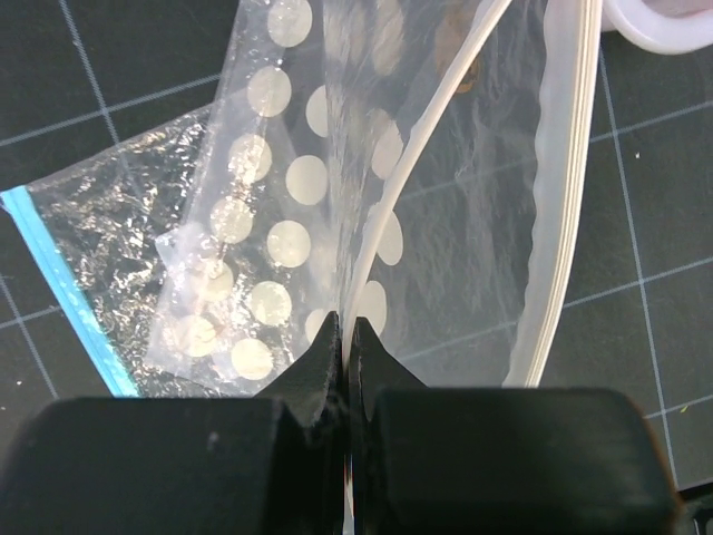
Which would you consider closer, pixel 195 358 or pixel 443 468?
pixel 443 468

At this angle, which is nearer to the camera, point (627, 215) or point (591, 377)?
point (627, 215)

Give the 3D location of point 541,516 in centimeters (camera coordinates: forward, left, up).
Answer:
(2.9, -1.2, -1.6)

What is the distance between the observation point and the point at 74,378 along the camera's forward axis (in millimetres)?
297

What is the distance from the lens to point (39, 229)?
27.8cm

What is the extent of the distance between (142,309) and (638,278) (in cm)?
35.0

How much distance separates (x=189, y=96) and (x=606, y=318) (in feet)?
1.064

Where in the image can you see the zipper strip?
(572, 213)

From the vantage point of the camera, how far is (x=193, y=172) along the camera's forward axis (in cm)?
27.9

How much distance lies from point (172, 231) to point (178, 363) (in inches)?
3.57

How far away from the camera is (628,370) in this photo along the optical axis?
0.327m

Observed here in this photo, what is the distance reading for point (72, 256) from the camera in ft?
0.926

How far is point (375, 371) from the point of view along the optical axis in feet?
0.306

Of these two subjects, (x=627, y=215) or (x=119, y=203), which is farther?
(x=627, y=215)

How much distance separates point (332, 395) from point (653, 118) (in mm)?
322

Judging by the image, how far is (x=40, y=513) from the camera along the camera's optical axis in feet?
0.095

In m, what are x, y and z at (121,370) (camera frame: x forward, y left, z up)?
(0.296, 0.161, -0.069)

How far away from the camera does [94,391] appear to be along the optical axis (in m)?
0.300
